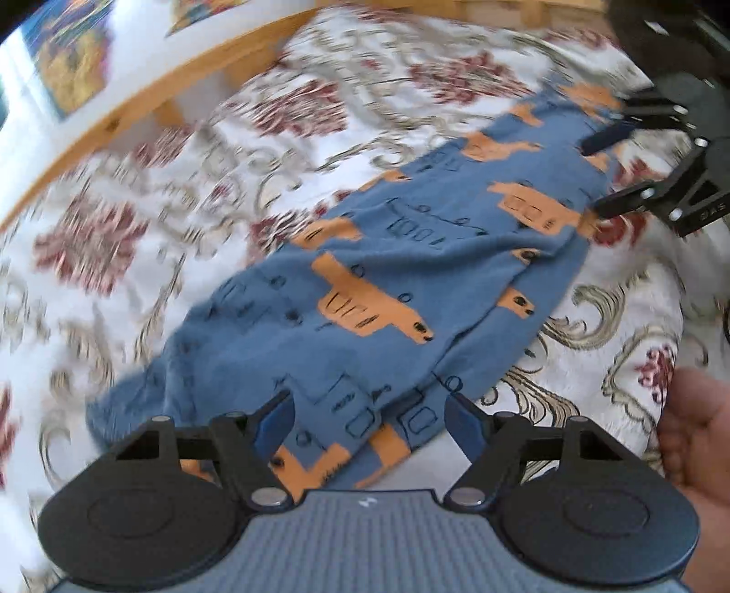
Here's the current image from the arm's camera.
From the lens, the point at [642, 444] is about 9.8 cm away.
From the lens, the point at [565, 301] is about 18.9 cm away.
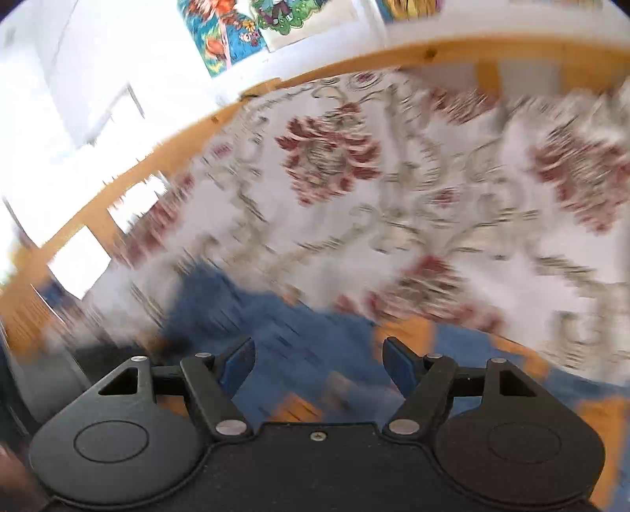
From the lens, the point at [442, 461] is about 4.3 cm away.
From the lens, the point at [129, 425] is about 4.6 cm away.
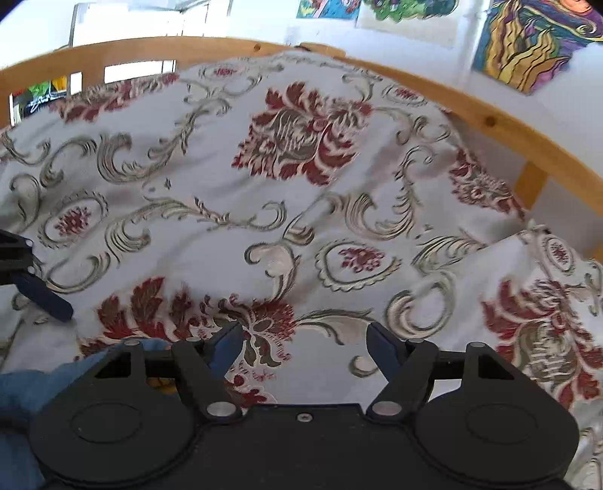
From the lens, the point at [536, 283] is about 21.4 cm away.
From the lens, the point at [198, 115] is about 28.2 cm away.
